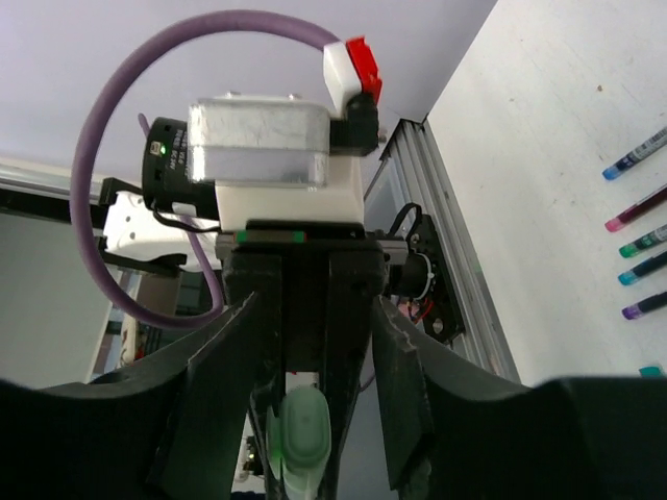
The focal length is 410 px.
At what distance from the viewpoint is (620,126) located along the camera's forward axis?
13.56 inches

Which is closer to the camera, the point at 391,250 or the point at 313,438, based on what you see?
the point at 313,438

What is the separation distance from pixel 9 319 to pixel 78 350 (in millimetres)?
508

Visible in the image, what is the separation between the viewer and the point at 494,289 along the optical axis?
46.0 cm

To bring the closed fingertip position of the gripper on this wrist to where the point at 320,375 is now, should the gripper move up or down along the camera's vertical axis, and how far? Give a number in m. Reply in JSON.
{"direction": "down", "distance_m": 0.036}

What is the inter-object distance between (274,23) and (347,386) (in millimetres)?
147

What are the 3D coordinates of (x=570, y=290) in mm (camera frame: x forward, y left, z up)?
(364, -213, -31)

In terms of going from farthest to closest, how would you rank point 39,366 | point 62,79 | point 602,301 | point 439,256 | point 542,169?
point 39,366
point 62,79
point 439,256
point 542,169
point 602,301

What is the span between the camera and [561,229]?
385 millimetres

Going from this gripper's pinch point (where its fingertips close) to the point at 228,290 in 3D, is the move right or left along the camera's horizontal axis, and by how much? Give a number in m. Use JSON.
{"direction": "left", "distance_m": 0.034}

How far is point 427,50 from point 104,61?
49.8 centimetres

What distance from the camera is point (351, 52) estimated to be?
13.2 cm

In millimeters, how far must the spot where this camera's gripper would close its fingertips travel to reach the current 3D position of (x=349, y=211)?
42

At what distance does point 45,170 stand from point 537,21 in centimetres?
84.1

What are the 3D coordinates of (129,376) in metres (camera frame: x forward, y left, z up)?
(0.073, 0.037, -0.022)

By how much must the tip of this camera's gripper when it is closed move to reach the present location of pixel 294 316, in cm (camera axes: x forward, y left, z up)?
(3.1, 1.1, -1.0)

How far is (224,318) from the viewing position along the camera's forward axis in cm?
11.5

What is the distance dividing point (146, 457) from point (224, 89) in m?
0.694

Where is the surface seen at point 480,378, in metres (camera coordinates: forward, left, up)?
(0.074, -0.027, -0.022)

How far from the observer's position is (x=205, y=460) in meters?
0.086

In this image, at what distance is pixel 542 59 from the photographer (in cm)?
44.4

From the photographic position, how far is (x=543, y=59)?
0.442 metres

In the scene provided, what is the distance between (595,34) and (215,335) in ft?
1.507

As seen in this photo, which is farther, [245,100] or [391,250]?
[391,250]

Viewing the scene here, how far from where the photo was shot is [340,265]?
0.519ft

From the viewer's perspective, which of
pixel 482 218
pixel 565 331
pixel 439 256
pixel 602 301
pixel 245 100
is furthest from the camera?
pixel 439 256

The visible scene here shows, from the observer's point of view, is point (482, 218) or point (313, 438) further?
point (482, 218)
